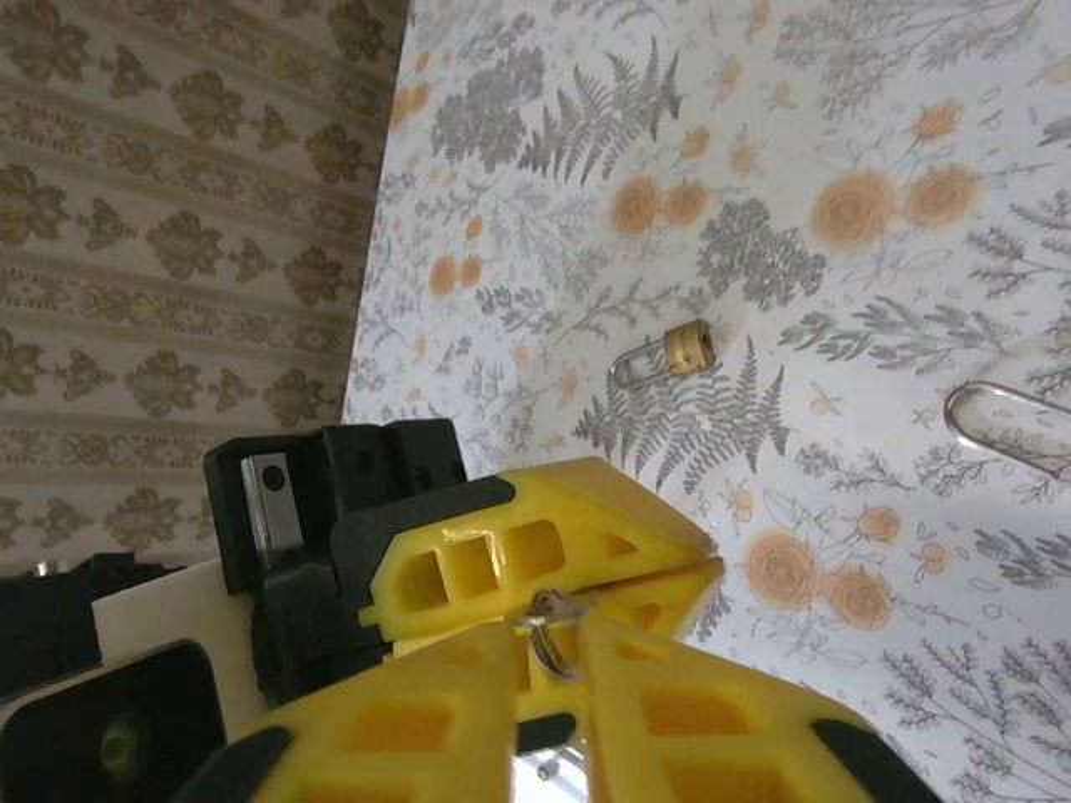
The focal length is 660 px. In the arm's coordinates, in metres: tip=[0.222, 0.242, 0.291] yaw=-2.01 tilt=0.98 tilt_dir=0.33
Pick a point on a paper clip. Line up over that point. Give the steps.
Paper clip: pixel (1004, 410)
Where the gripper would land: (680, 624)
Gap right in the picture ≈ 0.011 m
Gap up in the picture ≈ 0.065 m
Picture right, in the arm's axes = (cos(yaw), sin(yaw)) = (cos(-2.01), sin(-2.01)) = (-0.425, -0.905)
Picture up, in the arm's axes = (-sin(yaw), cos(yaw)) = (0.905, -0.425)
Move = gap right · picture right + gap up · picture up = 0.011 · (-0.425, -0.905) + 0.065 · (0.905, -0.425) = (0.054, -0.038) m
Goal = tip + move = (0.222, 0.242) + (0.054, -0.038) = (0.276, 0.204) m
Distance to move = √(0.054² + (-0.038)²) = 0.066 m
Lined up to begin with (within 0.02 m)? 0.066 ≥ 0.02, so no
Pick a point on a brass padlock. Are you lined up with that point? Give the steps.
Brass padlock: pixel (673, 352)
Where the gripper would land: (680, 624)
Gap right in the picture ≈ -0.148 m
Gap up in the picture ≈ 0.122 m
Picture right, in the arm's axes = (cos(yaw), sin(yaw)) = (cos(-2.01), sin(-2.01)) = (-0.425, -0.905)
Picture up, in the arm's axes = (-sin(yaw), cos(yaw)) = (0.905, -0.425)
Move = gap right · picture right + gap up · picture up = -0.148 · (-0.425, -0.905) + 0.122 · (0.905, -0.425) = (0.173, 0.082) m
Goal = tip + move = (0.222, 0.242) + (0.173, 0.082) = (0.395, 0.324) m
Distance to move = √(0.173² + 0.082²) = 0.191 m
Lined up (within 0.02 m)? 0.191 ≥ 0.02, so no
